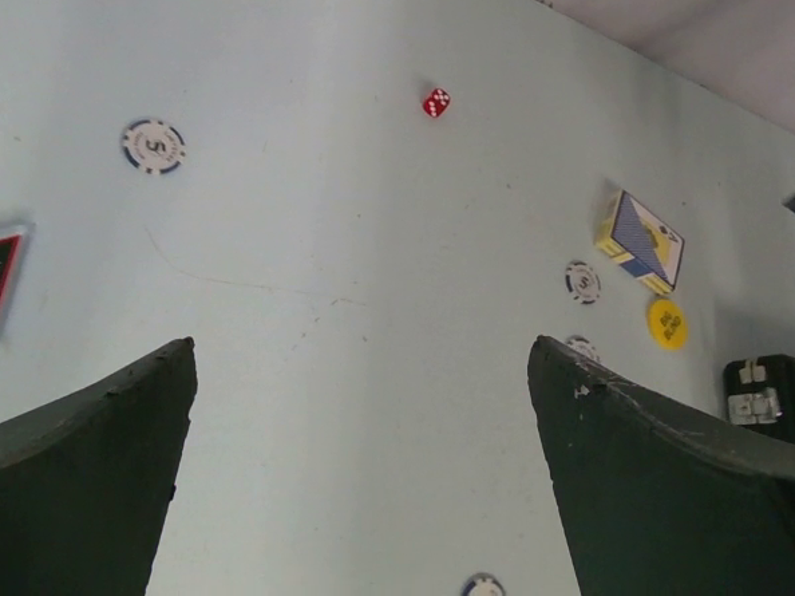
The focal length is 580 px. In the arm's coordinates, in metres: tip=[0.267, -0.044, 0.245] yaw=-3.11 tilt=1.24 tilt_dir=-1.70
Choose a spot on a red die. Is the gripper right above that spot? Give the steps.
Red die: at (438, 99)
Going straight down, the gripper lands at: (205, 423)
Offset right in the picture ≈ 0.172 m
Offset up in the picture ≈ 0.277 m
Picture right, in the arm's axes = (cos(yaw), sin(yaw)) = (cos(-3.11), sin(-3.11)) = (-1.000, -0.032)
Picture up, in the arm's axes = (-sin(yaw), cos(yaw)) = (0.032, -1.000)
Move = offset right * picture right + offset up * picture up = 0.172 * (-1.000, -0.032) + 0.277 * (0.032, -1.000) = (-0.163, -0.283) m
Target = tip + move = (0.267, -0.044) + (-0.163, -0.283) = (0.104, -0.327) m
Length of the move = sqrt((-0.163)^2 + (-0.283)^2) = 0.327 m
Lined up (within 0.02 m)? 0.327 >= 0.02, so no
